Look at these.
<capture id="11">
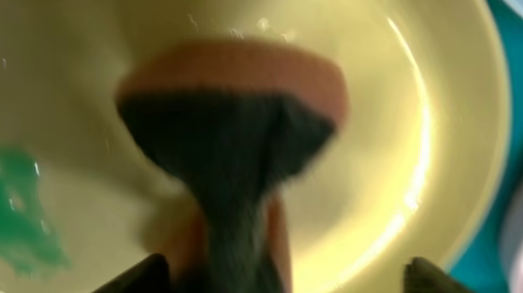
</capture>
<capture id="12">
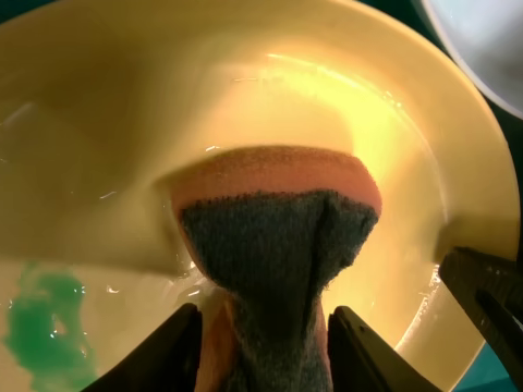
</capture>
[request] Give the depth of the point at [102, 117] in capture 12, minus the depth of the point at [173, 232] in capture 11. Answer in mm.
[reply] -34
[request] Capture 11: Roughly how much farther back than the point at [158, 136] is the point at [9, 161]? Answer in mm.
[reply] 33
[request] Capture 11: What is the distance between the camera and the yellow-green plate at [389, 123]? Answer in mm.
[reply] 106
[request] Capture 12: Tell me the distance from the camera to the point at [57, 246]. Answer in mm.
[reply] 96
